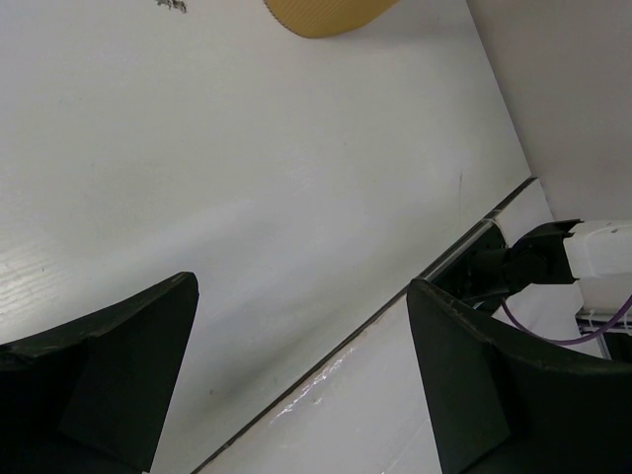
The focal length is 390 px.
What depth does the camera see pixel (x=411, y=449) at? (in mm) 462 mm
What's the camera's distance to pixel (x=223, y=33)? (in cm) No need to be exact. 39 cm
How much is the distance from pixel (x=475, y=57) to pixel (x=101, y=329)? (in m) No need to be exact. 0.76 m
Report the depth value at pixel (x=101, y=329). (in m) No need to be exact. 0.09 m
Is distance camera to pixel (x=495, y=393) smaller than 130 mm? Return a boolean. true
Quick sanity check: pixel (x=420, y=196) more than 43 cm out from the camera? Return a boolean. true
